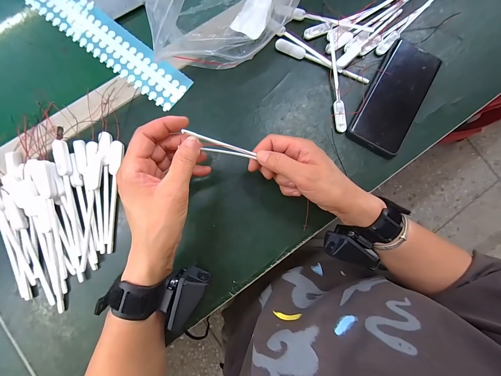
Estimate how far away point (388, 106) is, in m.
0.325
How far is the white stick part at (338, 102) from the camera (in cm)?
33.0
